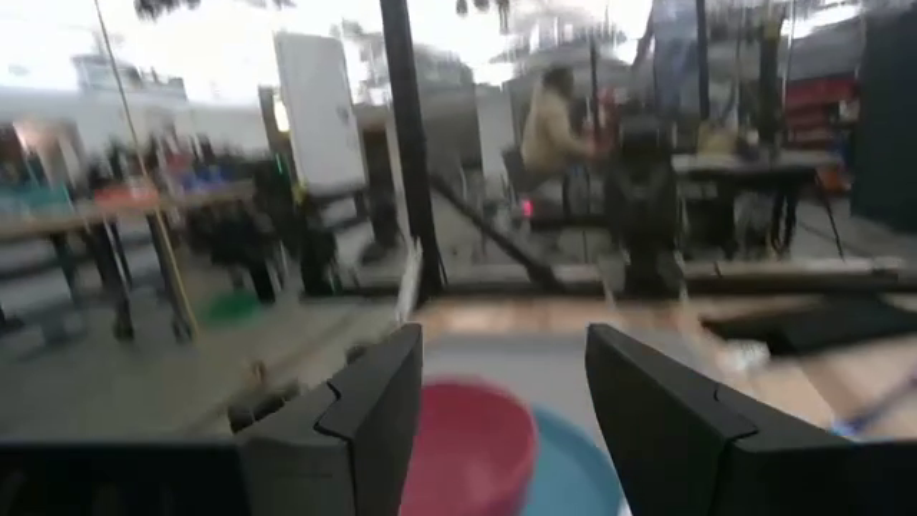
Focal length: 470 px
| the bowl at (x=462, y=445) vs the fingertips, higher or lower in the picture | lower |
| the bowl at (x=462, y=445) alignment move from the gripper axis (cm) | 1 to the left, 20 down |
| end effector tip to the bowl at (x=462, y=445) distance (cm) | 28 |
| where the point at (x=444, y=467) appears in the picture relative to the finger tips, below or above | below |
